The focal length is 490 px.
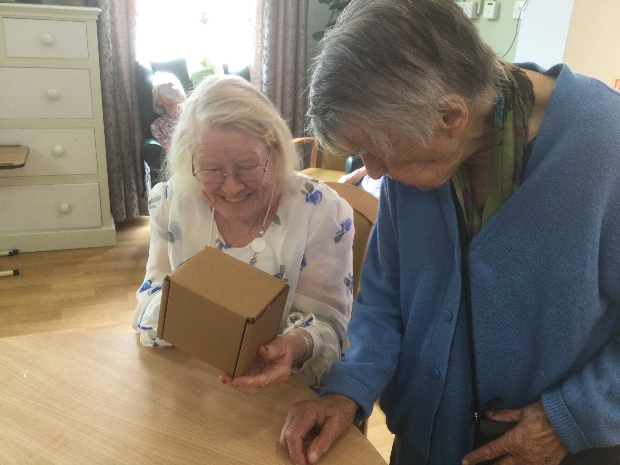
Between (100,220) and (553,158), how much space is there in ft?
10.3

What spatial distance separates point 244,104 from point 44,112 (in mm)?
2388

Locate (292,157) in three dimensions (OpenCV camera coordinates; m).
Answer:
(-0.05, -0.20, 1.28)

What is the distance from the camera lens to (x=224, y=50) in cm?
397

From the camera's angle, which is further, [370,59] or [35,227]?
[35,227]

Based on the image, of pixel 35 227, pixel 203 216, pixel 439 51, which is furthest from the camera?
pixel 35 227

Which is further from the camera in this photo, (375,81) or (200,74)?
(200,74)

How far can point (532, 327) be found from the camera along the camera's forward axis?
0.79m

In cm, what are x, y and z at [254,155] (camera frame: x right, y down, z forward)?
(-13, -18, 116)

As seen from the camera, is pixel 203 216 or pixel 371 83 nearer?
pixel 371 83

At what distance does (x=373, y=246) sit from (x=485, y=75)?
430mm

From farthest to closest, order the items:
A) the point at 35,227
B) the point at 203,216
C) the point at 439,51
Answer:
the point at 35,227 → the point at 203,216 → the point at 439,51

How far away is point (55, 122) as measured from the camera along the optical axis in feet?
9.93

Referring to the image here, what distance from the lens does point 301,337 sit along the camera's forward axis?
103cm

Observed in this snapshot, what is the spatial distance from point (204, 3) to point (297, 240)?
3.14 m

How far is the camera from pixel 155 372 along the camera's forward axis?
964mm

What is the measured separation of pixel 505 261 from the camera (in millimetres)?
794

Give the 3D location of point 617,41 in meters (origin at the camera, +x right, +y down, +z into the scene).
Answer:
(1.45, -0.90, 2.32)

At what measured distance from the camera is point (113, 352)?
1015mm

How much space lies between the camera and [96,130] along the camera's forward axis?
3.11m

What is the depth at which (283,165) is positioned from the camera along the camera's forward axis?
1256 millimetres

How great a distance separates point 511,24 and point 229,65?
214 centimetres

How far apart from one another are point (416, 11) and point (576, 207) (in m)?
0.36
